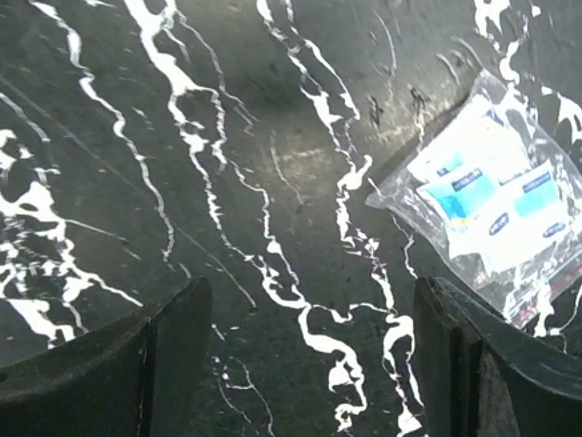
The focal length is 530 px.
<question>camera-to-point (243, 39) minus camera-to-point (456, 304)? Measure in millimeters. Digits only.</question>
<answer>130</answer>
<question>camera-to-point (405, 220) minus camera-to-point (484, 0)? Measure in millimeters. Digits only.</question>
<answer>44</answer>
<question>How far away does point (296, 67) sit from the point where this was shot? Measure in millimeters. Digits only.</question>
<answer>249</answer>
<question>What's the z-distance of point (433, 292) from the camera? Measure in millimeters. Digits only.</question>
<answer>123</answer>
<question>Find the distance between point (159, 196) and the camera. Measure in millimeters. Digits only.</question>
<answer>276</answer>
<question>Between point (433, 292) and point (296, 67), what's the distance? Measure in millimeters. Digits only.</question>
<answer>157</answer>
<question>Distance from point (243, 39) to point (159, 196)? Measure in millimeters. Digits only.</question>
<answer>90</answer>
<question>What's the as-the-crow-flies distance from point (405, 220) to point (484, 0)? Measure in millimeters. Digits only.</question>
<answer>114</answer>
